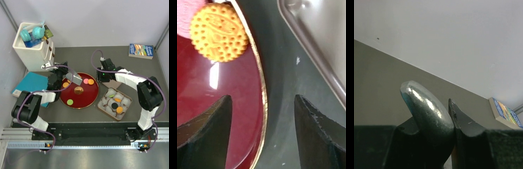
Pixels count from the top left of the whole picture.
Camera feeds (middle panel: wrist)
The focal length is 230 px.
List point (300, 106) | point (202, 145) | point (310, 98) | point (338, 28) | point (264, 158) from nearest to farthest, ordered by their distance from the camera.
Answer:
point (202, 145) → point (300, 106) → point (338, 28) → point (310, 98) → point (264, 158)

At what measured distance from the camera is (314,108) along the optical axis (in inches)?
4.69

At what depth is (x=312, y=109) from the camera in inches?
4.65

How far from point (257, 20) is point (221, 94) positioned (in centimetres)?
7.9

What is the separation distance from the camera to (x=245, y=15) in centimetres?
17.4

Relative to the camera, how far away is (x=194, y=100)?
236 mm

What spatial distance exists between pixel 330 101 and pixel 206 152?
130 millimetres

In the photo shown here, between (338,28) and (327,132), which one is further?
(338,28)

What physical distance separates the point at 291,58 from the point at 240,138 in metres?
0.097

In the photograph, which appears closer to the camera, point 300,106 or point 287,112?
point 300,106

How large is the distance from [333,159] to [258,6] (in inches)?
5.67

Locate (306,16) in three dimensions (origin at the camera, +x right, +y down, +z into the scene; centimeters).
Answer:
(3.4, -5.1, 17.1)

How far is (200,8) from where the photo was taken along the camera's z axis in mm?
180

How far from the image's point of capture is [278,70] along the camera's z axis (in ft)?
0.645

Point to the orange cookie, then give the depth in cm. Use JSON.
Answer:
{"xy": [219, 32], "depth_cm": 18.3}

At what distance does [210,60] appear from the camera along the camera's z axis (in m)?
0.212

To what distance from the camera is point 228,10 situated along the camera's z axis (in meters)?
0.175

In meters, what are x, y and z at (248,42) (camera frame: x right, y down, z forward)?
(-0.011, -0.034, 0.186)
